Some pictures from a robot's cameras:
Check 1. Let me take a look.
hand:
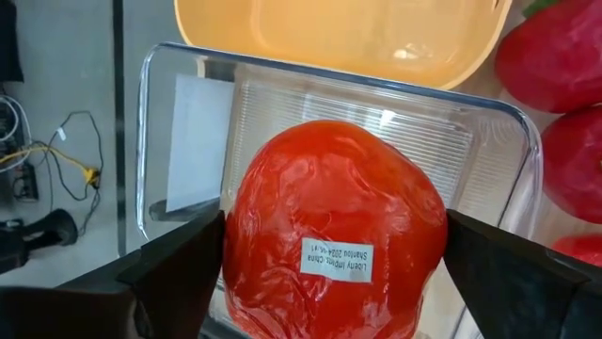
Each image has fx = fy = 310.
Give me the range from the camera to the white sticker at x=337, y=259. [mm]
About 81 mm.

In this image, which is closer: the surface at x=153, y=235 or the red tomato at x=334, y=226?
It looks like the red tomato at x=334, y=226 is nearer.

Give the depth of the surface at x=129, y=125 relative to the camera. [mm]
About 1565 mm.

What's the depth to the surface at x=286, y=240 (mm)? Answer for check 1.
I'd say 84 mm.

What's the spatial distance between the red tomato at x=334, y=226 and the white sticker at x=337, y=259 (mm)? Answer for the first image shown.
Around 9 mm.

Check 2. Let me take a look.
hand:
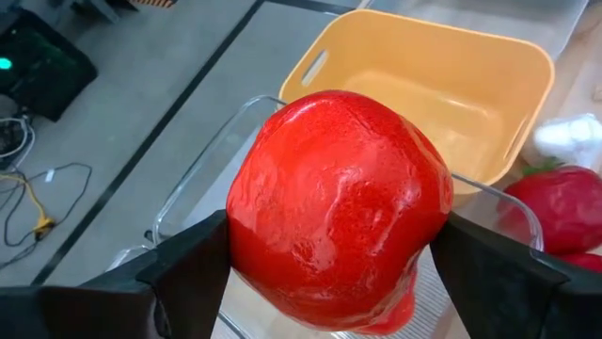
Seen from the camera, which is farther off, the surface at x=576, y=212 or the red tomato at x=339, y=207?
I'd go with the surface at x=576, y=212.

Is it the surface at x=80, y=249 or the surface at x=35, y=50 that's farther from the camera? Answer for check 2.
The surface at x=35, y=50 lies farther out.

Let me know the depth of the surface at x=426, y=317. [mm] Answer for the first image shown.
About 266 mm from the camera.

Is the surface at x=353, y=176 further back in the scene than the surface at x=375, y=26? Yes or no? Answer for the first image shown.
No

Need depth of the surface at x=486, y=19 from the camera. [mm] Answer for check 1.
Roughly 165 mm.

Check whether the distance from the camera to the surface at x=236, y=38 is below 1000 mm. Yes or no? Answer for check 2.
No

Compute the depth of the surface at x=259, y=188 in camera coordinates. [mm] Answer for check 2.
That's 92 mm.

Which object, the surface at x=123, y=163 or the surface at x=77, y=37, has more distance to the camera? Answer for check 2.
My answer is the surface at x=77, y=37.

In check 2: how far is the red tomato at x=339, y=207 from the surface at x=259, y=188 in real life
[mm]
It's about 25 mm.

